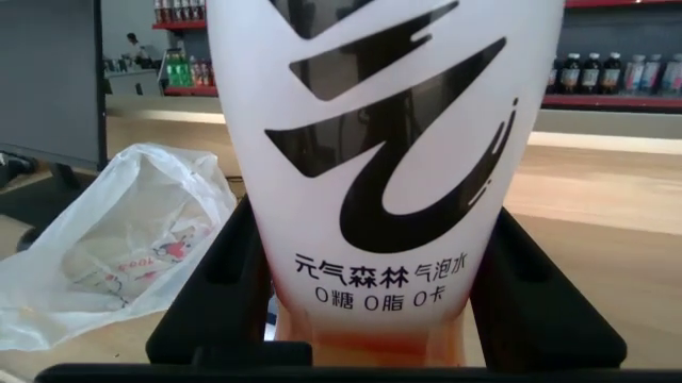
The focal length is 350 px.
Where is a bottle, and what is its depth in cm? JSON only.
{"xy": [593, 65], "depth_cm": 154.0}
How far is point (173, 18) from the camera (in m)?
1.956
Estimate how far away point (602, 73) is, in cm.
153.8
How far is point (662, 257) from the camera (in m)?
0.468
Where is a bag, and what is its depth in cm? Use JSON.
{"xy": [100, 275], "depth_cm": 48.8}
